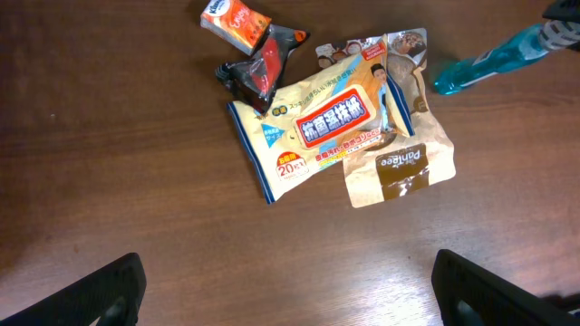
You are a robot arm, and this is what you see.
Q: distance camera the small orange packet at (238, 23)
No need to be exact.
A: 36 centimetres
Q: How far the fingers are from the blue mouthwash bottle at (542, 39)? No need to be exact.
A: 36 centimetres
Q: What left/right and up/down correction puts the small orange packet at (238, 23) dead ahead of the jaws? No need to be exact.
A: Left by 6 centimetres and up by 7 centimetres
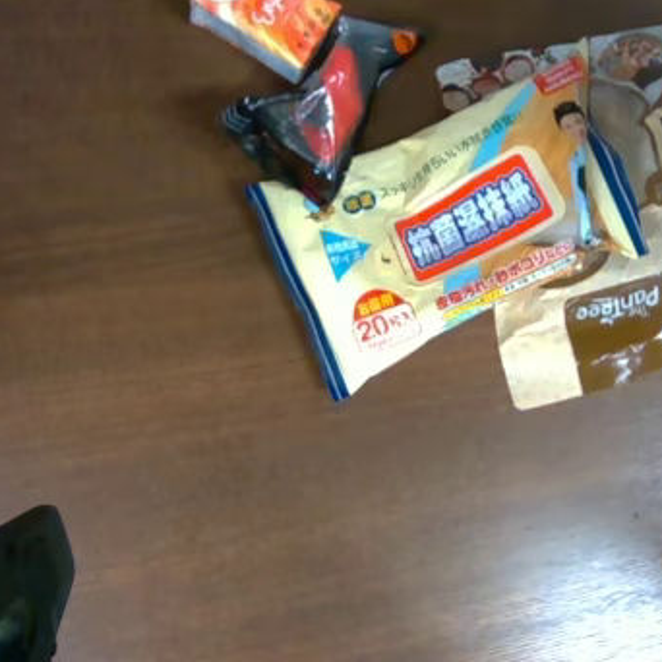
Q: distance camera the packet at (271, 16)
No need to be exact.
A: 36 centimetres
Q: What left/right and up/down correction puts the packet at (271, 16) dead ahead of the jaws? No need to be exact.
A: Left by 6 centimetres and up by 7 centimetres
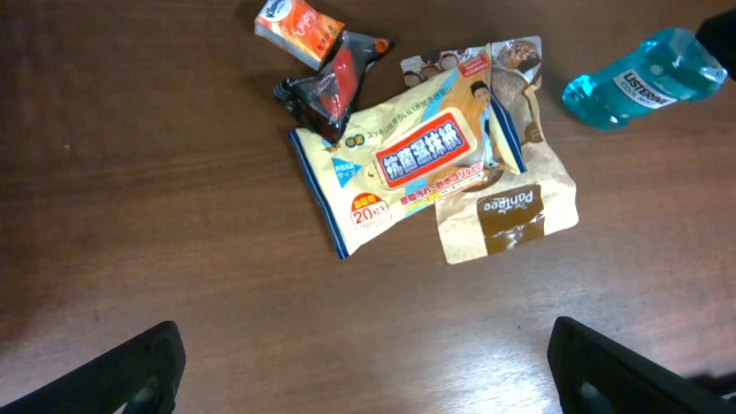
Q: distance camera the blue mouthwash bottle at (679, 67)
No need to be exact.
A: 33 centimetres
Q: What left/right and up/down correction puts the packet at (297, 28) dead ahead of the jaws? No need to be exact.
A: Left by 7 centimetres and up by 7 centimetres
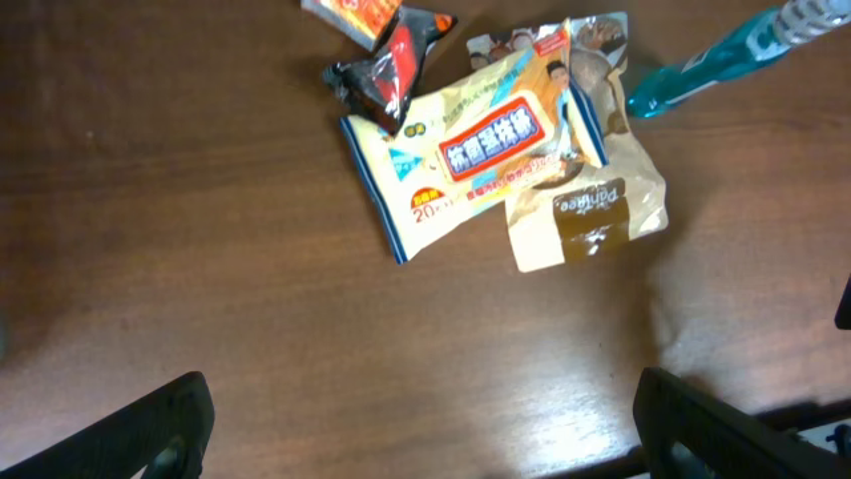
Q: distance camera the blue mouthwash bottle at (781, 28)
No need to be exact.
A: 31 centimetres
Q: What left/right and up/down correction puts the blue mouthwash bottle at (781, 28) dead ahead of the jaws? No need to be exact.
A: Right by 26 centimetres and up by 7 centimetres
